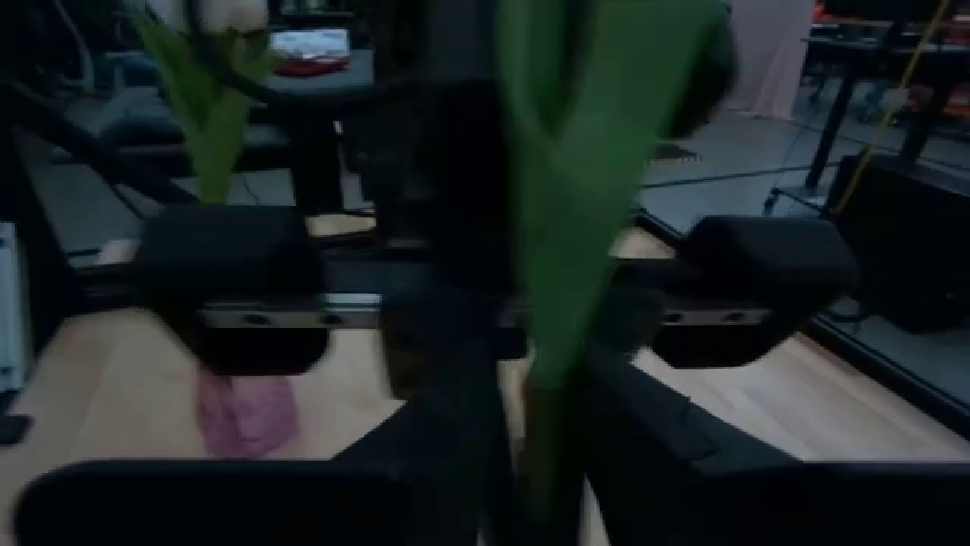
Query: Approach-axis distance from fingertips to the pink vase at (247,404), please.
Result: Approximately 0.20 metres.
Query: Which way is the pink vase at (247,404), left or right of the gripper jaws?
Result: Left, as far as I can tell.
